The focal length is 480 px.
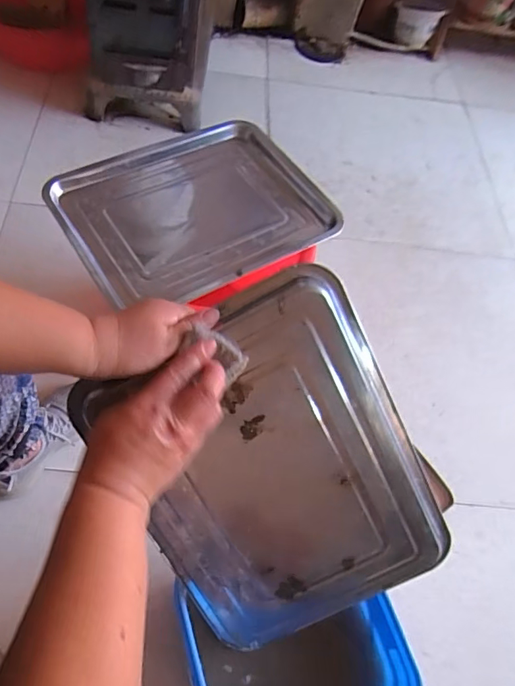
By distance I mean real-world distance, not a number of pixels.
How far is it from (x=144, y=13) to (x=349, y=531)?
1.096 meters

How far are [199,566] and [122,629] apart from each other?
0.213 m

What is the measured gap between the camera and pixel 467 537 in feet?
2.834

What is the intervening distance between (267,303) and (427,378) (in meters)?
0.692

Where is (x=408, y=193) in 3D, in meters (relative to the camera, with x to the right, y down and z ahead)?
(0.362, -0.368, 1.270)

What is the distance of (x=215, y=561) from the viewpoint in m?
0.497

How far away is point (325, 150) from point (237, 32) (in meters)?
0.506

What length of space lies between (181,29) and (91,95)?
0.279 metres

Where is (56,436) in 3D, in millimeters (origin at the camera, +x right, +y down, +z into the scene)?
(-324, 151, 726)

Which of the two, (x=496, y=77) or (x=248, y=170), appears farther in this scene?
(x=496, y=77)

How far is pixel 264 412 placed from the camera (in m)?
0.454

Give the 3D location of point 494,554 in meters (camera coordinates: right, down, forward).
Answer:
(0.392, 0.362, 0.862)

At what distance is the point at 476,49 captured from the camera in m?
1.573

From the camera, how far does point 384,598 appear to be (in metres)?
0.573

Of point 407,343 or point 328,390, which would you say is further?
point 407,343

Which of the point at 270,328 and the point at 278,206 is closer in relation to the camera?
the point at 270,328

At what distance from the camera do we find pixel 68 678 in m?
0.253

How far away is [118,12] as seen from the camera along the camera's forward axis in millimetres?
1051

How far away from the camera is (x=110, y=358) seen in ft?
1.270

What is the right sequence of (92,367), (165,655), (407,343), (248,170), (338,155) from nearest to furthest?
(92,367), (165,655), (248,170), (407,343), (338,155)

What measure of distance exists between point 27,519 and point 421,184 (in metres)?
1.171

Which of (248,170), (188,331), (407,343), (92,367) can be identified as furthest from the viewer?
(407,343)

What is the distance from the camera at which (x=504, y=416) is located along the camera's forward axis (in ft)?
3.378
